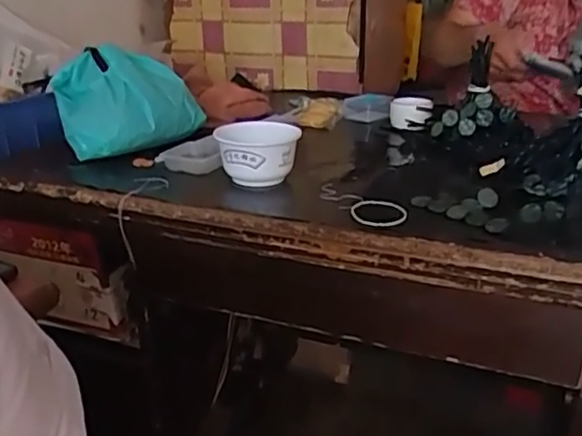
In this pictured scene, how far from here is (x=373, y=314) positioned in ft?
2.40

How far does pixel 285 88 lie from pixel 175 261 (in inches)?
25.17

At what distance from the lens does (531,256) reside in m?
0.61

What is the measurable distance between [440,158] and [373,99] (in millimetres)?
219

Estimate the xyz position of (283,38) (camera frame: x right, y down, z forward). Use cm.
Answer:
(-1.5, -36.1, 124.8)

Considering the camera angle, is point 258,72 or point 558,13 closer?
point 258,72

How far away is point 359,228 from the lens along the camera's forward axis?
0.68 meters

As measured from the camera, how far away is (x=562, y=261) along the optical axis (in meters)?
0.60

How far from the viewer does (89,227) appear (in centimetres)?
79.7

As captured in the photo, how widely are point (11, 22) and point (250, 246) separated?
1.941 ft

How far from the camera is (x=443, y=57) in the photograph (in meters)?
1.49

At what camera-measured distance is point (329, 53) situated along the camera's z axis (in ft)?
4.11

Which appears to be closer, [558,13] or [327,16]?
[327,16]

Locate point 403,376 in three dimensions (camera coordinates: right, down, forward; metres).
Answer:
(0.275, 0.386, 1.515)

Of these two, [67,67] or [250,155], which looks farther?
[67,67]

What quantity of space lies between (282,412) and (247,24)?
868 mm

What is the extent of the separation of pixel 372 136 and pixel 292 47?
31.5cm

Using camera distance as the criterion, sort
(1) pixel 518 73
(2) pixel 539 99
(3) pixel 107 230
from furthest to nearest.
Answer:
(2) pixel 539 99 → (1) pixel 518 73 → (3) pixel 107 230

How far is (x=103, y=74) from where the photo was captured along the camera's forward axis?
898 millimetres

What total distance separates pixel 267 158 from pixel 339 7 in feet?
1.76

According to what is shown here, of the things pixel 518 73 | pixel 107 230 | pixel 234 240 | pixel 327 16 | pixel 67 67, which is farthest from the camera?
pixel 327 16

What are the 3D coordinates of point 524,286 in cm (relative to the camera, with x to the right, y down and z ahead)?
(23.0, 6.8, 61.1)

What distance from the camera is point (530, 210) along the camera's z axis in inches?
30.26
